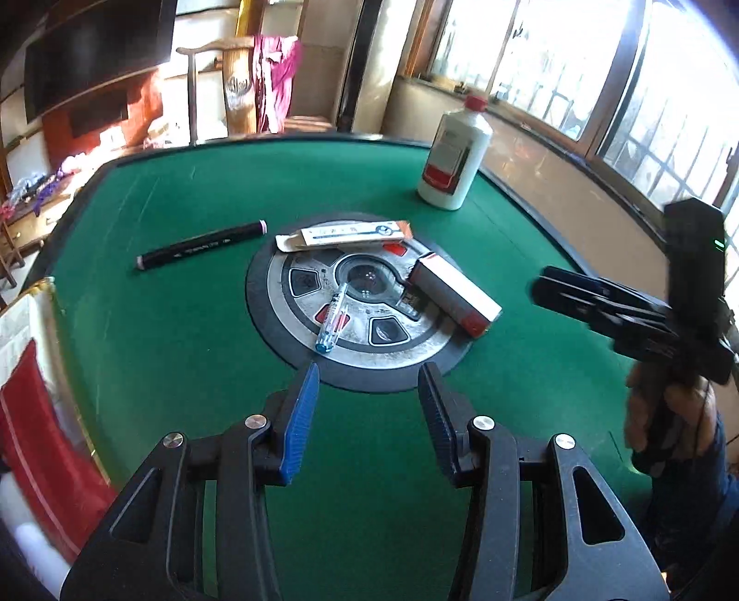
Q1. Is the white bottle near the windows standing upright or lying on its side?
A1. The white bottle is standing upright.

Q2. Compute the depth of the red cap near (476, 102) in camera coordinates. (Unit: cm) No need to be exact. Number only.
A2. 30

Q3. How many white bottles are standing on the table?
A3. There is one white bottle on the table.

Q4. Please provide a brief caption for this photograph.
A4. Robotic gripper above a green table

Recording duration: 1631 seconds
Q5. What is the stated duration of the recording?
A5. 1631 seconds

